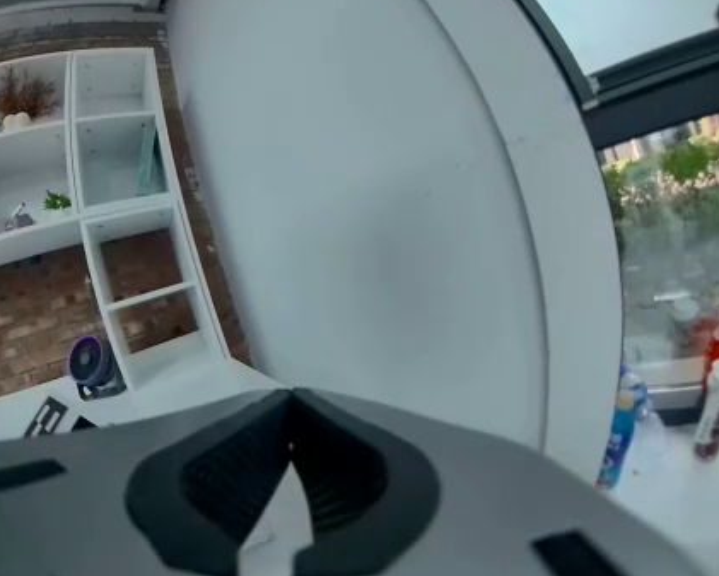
Next, the distance between the surface at (x=485, y=382) and the surface at (x=72, y=409). In cm, please. Digits only.
97.8
Between the surface at (x=137, y=399) and the surface at (x=94, y=255), how far is it (cm)? Digits only.
40.9
Estimate the camera's range to the surface at (x=458, y=217). In cm, please. Digits only.
35.4
How long would a straight line from the surface at (x=366, y=185) to the surface at (x=458, y=217) be (cm)? Digits only.
16.4
I'm checking: the surface at (x=485, y=382) further than 80 cm from the camera? Answer yes or no.
no
Under 60 cm from the camera, the surface at (x=427, y=113)? Answer yes or no.
yes
What's the depth of the surface at (x=72, y=409) in this frame (cm)? Digits only.
41.2
Check: the surface at (x=366, y=185) nearer than 70 cm to camera? Answer yes or no.
yes
